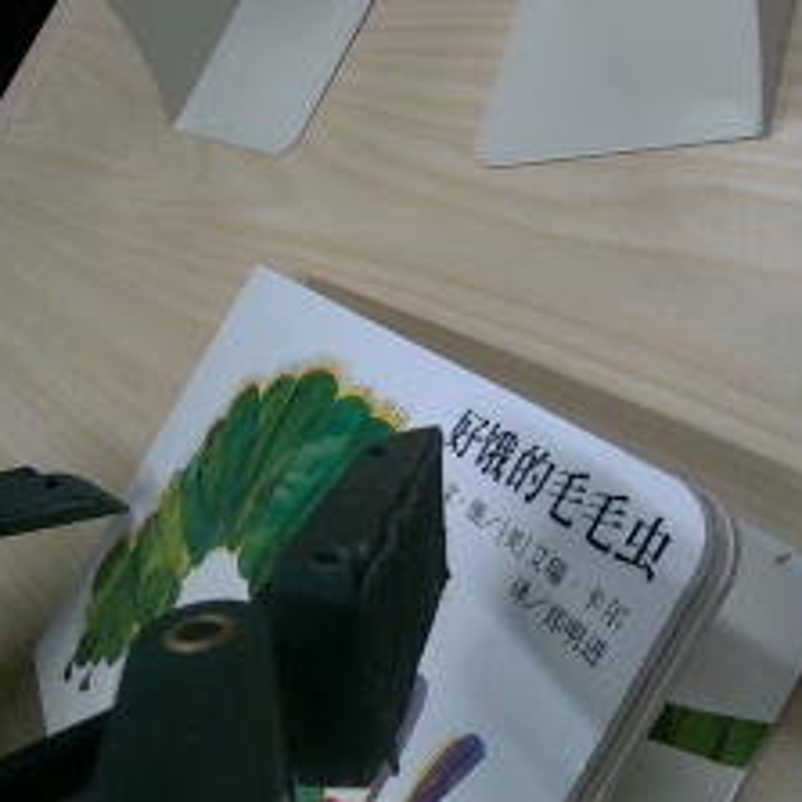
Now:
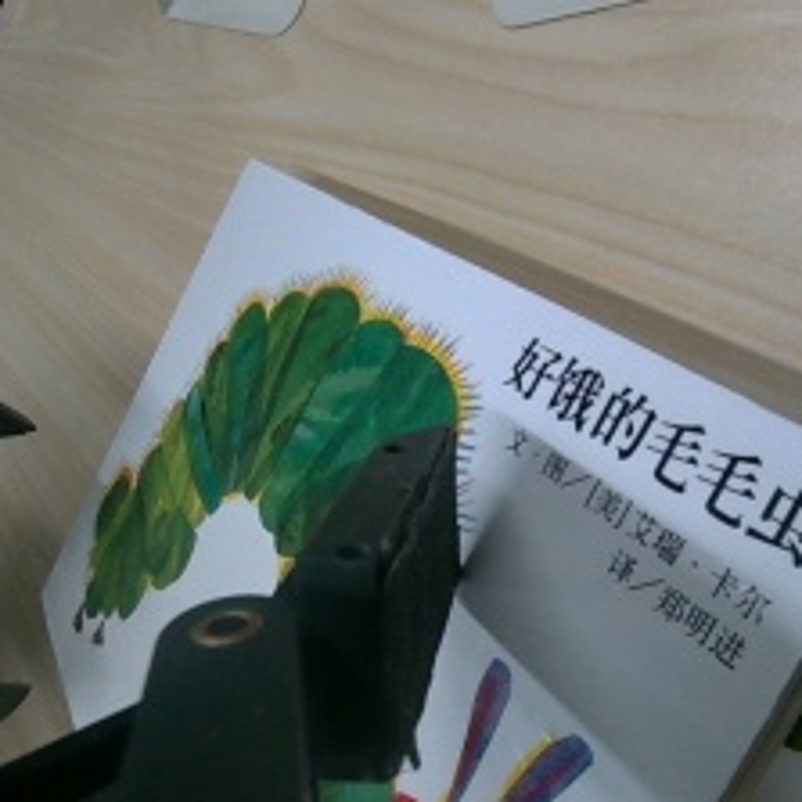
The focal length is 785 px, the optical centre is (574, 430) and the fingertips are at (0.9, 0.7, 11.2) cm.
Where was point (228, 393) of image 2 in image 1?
[221, 462]
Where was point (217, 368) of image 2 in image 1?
[214, 441]
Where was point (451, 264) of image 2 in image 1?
[410, 350]
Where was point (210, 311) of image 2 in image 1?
[212, 393]
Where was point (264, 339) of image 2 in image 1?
[256, 416]
